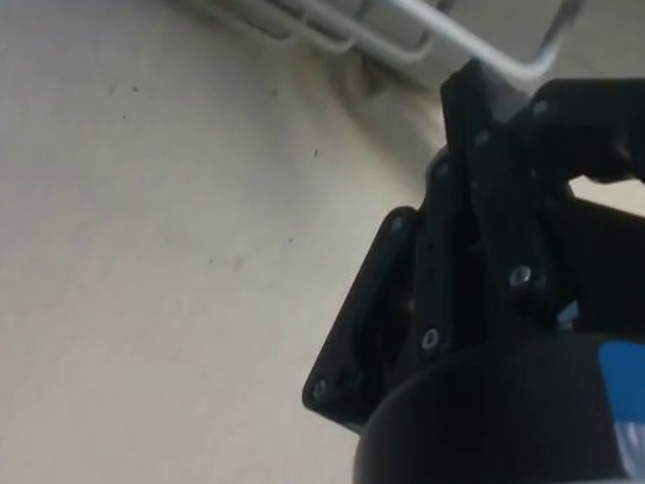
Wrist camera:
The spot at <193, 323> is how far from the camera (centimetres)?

54.8

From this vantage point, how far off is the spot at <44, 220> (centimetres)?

50.3

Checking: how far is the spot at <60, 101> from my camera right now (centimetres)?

49.0

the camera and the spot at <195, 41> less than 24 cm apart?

No

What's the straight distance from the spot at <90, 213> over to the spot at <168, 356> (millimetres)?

104

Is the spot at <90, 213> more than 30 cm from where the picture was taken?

Yes

